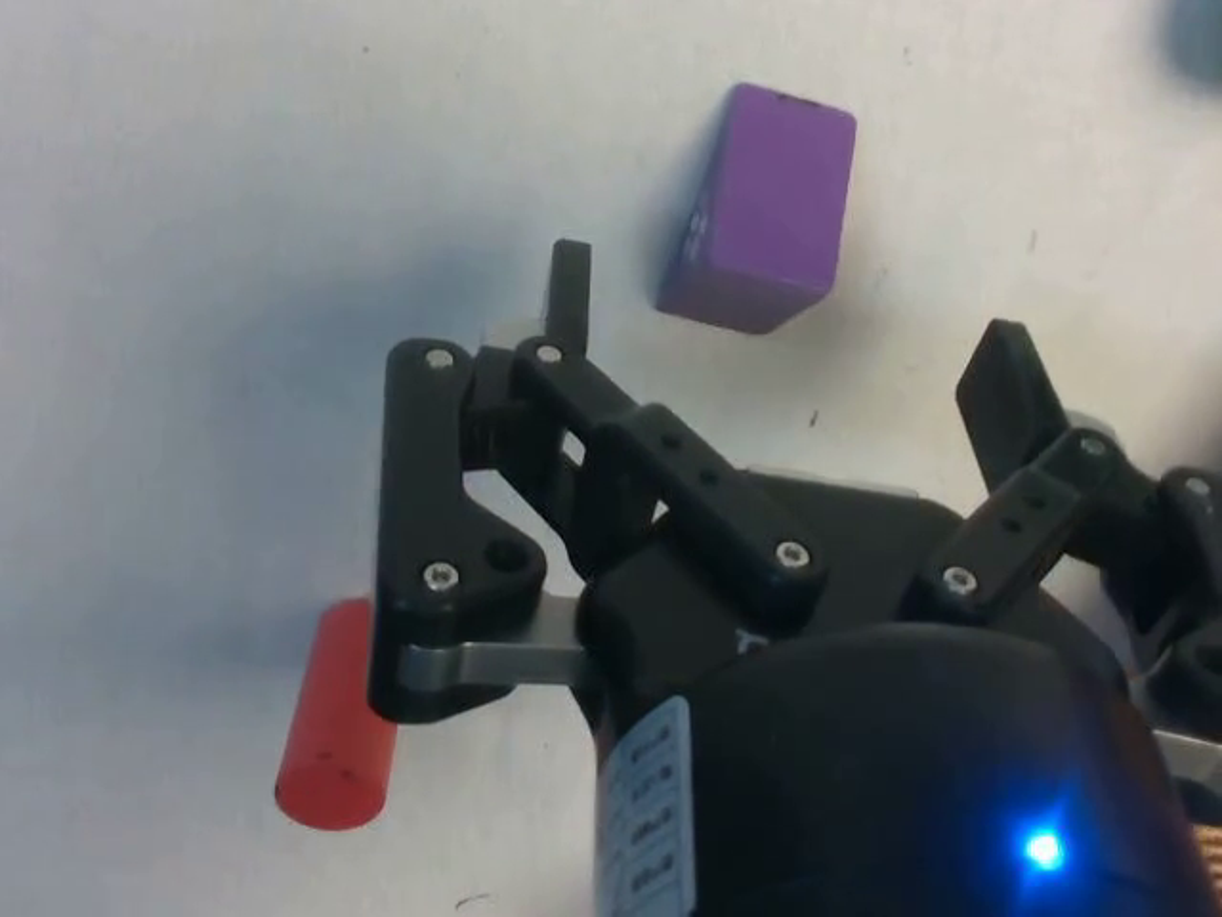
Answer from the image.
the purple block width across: 3.2 cm
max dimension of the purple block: 5.5 cm
